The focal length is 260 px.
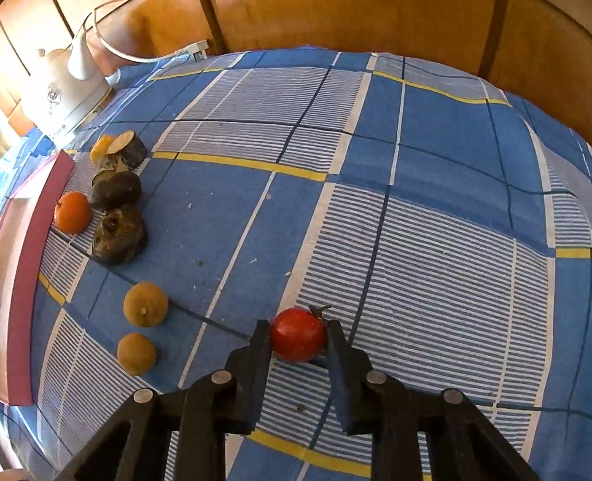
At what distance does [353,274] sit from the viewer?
0.135 meters

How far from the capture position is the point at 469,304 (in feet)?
0.388

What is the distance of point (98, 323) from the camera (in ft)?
0.454

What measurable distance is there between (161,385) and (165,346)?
0.079 ft

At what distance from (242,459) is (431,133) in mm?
254

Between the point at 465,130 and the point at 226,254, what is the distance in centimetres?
21.8

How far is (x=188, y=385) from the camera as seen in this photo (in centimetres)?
11.6

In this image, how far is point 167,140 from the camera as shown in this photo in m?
0.215

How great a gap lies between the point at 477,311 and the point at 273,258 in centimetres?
12.3

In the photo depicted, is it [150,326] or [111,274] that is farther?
[111,274]

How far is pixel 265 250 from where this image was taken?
0.488ft

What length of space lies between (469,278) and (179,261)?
0.583ft

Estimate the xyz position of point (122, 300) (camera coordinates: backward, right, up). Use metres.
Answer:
(-0.145, -0.119, -0.039)

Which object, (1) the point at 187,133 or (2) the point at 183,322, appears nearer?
(2) the point at 183,322

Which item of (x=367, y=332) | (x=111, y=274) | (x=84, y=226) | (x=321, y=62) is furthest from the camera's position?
(x=321, y=62)

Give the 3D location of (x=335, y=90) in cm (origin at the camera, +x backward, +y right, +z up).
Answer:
(-21.3, 3.7, 14.2)

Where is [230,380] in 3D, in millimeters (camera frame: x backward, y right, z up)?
(-73, -21, -45)

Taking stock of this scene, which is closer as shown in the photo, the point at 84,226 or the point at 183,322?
the point at 183,322

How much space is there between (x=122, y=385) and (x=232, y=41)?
1.466 feet

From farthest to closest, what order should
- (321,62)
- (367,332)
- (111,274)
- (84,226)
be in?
(321,62), (84,226), (111,274), (367,332)

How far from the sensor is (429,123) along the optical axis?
182mm

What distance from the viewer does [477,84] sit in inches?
7.86

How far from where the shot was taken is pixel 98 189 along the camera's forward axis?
15.3 centimetres
